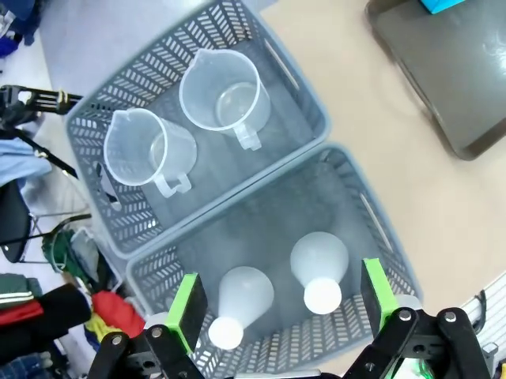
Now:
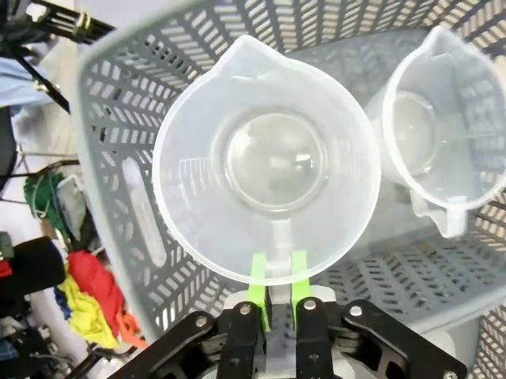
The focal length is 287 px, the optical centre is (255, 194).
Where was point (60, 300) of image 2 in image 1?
[91, 338]
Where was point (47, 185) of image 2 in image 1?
[61, 241]
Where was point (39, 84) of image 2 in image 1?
[39, 152]
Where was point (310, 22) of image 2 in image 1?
[166, 70]
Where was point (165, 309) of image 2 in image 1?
[122, 231]
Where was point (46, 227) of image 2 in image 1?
[67, 277]
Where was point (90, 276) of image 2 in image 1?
[113, 311]
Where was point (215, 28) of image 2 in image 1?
[120, 90]
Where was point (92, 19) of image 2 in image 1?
[69, 95]
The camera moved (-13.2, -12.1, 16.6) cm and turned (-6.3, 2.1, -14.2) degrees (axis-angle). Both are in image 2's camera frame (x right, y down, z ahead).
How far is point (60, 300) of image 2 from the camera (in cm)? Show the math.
Same point in image 1: (91, 338)
Lens distortion: too large to triangulate
Estimated depth ≈ 116.8 cm
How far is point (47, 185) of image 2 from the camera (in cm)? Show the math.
Same point in image 1: (61, 241)
Lens distortion: too large to triangulate
Estimated depth ≈ 118.6 cm
